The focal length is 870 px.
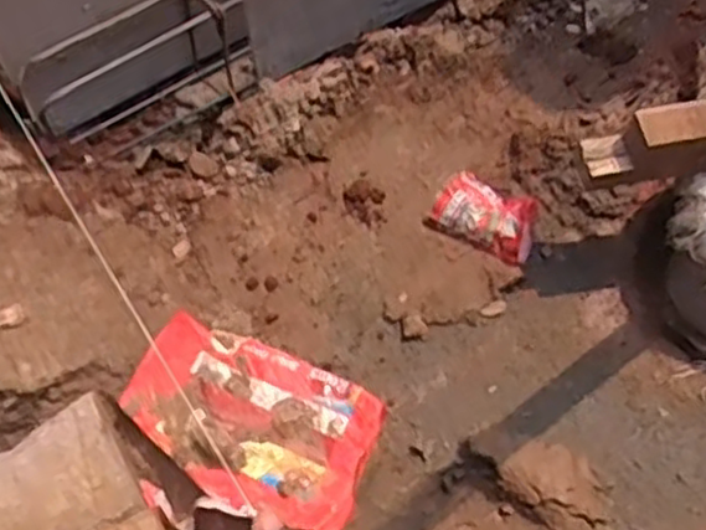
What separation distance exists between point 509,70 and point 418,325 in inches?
11.46

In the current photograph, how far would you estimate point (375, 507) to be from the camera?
717 millimetres

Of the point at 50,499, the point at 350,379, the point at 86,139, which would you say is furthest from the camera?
the point at 86,139

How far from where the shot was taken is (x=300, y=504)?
718mm

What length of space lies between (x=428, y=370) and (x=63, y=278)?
13.82 inches

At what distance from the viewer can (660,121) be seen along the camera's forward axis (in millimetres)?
700

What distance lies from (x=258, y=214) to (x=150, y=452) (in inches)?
9.56

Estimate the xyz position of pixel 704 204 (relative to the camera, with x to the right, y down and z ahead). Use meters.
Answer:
(0.298, -0.051, 0.741)

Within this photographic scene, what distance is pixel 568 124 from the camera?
85.3 centimetres

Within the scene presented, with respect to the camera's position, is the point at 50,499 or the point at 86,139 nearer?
the point at 50,499

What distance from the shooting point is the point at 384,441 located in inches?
29.35

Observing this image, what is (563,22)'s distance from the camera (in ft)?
3.046

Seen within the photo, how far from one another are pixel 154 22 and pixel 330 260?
1.205 ft

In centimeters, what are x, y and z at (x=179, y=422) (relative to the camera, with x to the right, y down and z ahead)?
(-15.3, 13.9, 76.3)

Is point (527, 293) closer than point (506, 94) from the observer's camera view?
Yes

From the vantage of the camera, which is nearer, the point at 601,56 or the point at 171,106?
the point at 601,56

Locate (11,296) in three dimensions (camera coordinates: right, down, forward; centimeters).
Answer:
(-31.5, 2.9, 81.5)

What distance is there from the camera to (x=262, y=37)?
3.277 feet

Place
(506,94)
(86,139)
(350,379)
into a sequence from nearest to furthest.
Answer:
(350,379), (506,94), (86,139)

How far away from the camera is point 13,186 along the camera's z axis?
0.856m

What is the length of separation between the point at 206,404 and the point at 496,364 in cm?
25.9

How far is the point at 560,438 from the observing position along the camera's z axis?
72.0cm

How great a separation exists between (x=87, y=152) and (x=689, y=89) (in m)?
0.657
